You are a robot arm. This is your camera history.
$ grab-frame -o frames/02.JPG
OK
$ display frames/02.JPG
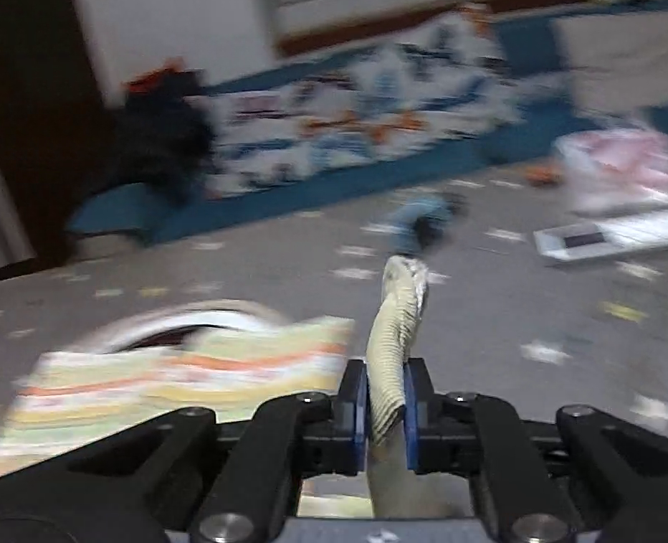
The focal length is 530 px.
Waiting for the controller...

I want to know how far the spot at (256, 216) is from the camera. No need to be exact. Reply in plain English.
It's about 166 cm away.
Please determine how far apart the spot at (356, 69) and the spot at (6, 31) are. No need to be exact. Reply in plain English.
183 cm
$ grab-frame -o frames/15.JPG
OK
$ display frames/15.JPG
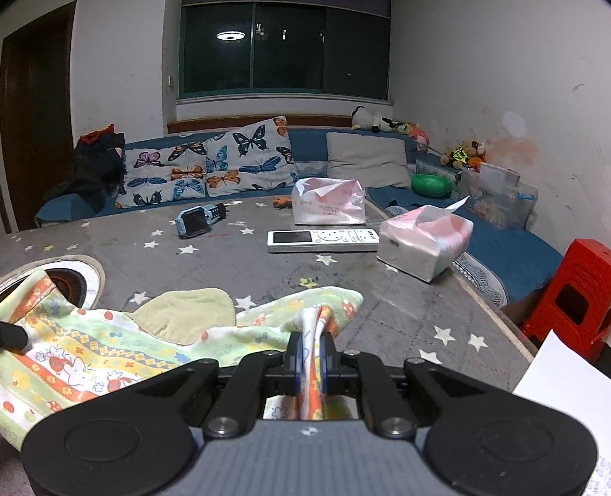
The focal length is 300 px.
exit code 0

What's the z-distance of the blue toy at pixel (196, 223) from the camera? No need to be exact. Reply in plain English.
Looks like 44 cm.
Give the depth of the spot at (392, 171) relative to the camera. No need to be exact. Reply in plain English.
Somewhere near 197 cm.
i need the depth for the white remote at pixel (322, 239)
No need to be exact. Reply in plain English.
It's roughly 41 cm from the lens.
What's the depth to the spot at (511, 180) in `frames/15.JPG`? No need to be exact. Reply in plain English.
132 cm from the camera.
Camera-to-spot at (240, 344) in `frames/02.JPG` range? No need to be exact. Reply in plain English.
Looks like 46 cm.
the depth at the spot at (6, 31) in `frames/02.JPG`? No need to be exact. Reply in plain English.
Its depth is about 212 cm.
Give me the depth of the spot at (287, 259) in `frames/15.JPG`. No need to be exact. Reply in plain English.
The spot at (287, 259) in `frames/15.JPG` sits about 38 cm away.
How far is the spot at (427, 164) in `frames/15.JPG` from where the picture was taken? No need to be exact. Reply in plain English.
Looks like 197 cm.
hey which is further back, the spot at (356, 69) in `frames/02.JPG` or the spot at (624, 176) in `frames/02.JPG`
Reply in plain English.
The spot at (356, 69) in `frames/02.JPG` is deeper.
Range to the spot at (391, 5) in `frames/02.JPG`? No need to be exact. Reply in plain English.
I'd say 240 cm.
